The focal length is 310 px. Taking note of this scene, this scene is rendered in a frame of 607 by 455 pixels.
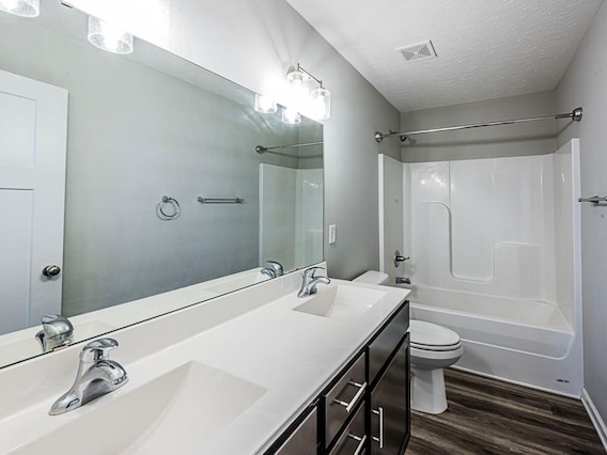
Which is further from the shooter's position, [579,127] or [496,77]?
[496,77]

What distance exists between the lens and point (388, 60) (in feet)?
7.42

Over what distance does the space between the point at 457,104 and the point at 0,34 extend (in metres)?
3.48

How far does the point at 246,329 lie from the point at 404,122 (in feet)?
10.2

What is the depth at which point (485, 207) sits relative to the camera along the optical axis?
319 cm

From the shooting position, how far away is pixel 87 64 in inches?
31.6

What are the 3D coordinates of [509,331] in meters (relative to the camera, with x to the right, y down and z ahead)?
(1.53, 0.78, 2.37)

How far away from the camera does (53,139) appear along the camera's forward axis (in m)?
0.74

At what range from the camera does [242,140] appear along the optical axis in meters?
1.34

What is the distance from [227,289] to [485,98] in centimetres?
313

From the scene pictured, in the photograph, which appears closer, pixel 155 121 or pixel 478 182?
pixel 155 121

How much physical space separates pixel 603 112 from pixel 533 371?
176 centimetres

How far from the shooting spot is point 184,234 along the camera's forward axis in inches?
42.5

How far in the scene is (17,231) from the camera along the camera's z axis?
0.68 meters

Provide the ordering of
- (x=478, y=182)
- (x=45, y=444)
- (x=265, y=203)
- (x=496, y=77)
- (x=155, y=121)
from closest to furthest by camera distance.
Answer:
(x=45, y=444)
(x=155, y=121)
(x=265, y=203)
(x=496, y=77)
(x=478, y=182)

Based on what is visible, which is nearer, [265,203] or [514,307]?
[265,203]

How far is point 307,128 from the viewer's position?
71.0 inches

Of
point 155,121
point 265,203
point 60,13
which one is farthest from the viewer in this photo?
point 265,203

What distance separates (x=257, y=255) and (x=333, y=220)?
2.56 ft

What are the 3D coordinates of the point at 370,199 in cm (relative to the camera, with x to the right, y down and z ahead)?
(56, -24, 266)

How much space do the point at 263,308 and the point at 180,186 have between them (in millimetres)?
631

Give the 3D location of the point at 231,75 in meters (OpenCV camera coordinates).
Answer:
(-0.30, -0.63, 1.28)

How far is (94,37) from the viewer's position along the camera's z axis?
825 mm
